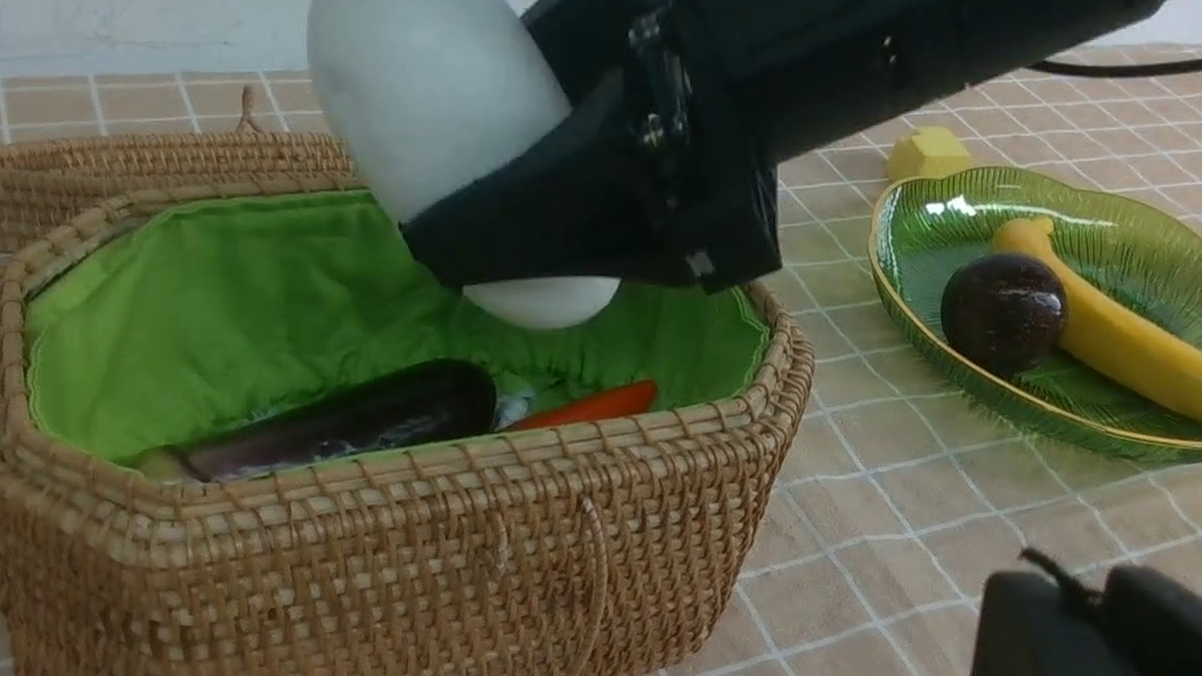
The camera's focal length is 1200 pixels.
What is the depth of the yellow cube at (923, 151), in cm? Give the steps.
Real size ≈ 4.8 cm
Endpoints: (889, 156), (964, 147)
Size in the image = √((964 − 889)² + (156 − 147)²) = 76 px
Depth = focal length × real size / size in the image = 1200 × 4.8 / 76 = 75.8 cm
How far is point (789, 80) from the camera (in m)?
0.289
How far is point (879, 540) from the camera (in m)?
0.548
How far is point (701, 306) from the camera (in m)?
0.451
